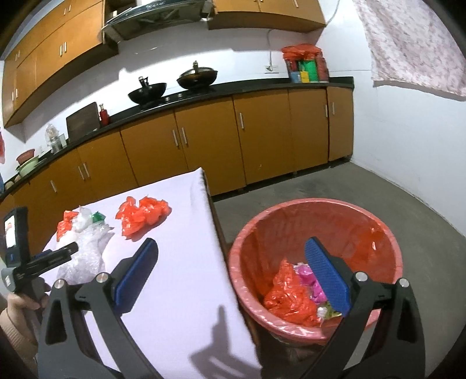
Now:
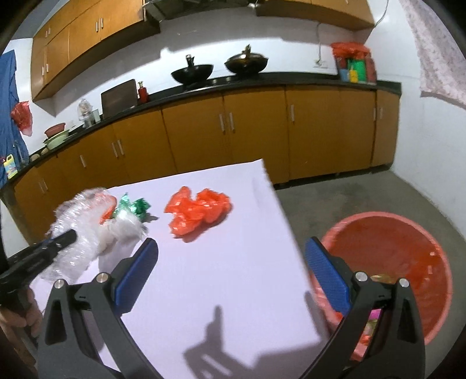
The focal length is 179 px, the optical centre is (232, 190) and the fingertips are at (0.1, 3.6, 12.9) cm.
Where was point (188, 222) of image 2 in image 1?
[132, 224]
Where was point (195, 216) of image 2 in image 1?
[138, 219]
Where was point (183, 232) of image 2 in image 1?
[129, 232]
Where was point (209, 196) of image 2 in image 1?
[148, 202]
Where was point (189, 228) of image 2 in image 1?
[134, 229]
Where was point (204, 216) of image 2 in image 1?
[145, 219]
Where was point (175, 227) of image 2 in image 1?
[123, 229]
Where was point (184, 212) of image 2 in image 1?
[129, 216]
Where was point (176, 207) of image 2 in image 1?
[122, 212]
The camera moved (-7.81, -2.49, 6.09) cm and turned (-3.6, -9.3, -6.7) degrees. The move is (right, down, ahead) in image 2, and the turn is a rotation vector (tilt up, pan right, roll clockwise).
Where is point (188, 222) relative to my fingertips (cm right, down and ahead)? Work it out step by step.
Match in image 1: (132, 224)
Lens distortion: too large to triangulate
Depth ~ 27.8 cm
Right of the camera ~ -7.0 cm
Down from the camera ~ 5.1 cm
Offset = (right, down, depth) - fingertips = (-7.0, 5.1, 27.8) - (0.1, 3.6, 12.9) = (-7.1, 1.5, 14.9) cm
If I closed now, would that point be between the fingertips? no
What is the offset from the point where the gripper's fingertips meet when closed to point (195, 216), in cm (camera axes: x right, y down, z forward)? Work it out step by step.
Match in image 1: (138, 219)
Lens distortion: too large to triangulate
Depth ~ 28.6 cm
Right of the camera = (x - centre x) * depth / focal length = (195 - 232) * 28.6 / 179 = -5.9 cm
Down from the camera = (y - centre y) * depth / focal length = (216 - 190) * 28.6 / 179 = 4.2 cm
Offset = (right, down, depth) - fingertips = (-5.9, 4.2, 28.6) - (0.1, 3.6, 12.9) = (-6.0, 0.6, 15.7) cm
If I closed now, would that point be between the fingertips? no
